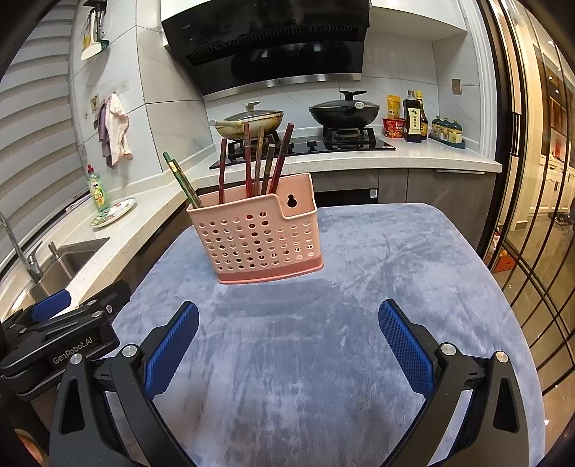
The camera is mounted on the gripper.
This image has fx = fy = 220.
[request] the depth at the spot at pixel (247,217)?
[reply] 302 millimetres
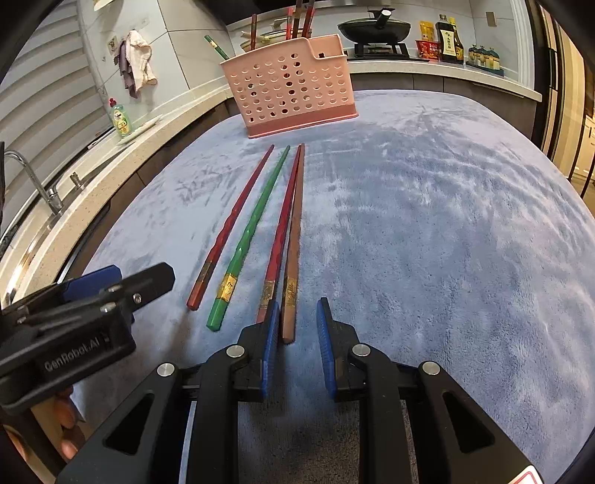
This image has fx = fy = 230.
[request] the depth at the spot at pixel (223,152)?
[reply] 336 millimetres
